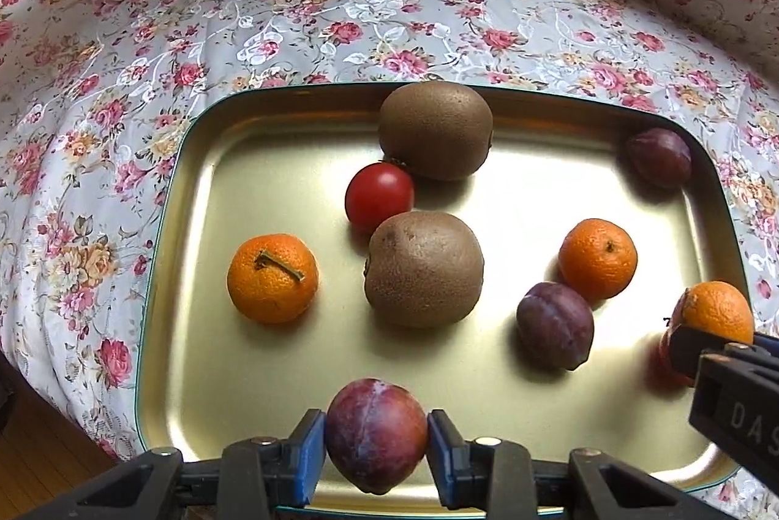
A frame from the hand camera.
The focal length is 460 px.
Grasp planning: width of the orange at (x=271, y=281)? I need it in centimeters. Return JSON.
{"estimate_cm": 4.4}
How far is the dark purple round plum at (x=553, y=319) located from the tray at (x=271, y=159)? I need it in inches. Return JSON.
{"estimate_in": 7.0}
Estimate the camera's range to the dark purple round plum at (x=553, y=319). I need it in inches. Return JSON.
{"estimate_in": 7.6}
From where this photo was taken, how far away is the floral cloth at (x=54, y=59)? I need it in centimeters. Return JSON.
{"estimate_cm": 29.6}
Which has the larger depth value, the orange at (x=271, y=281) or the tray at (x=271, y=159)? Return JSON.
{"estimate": "tray"}
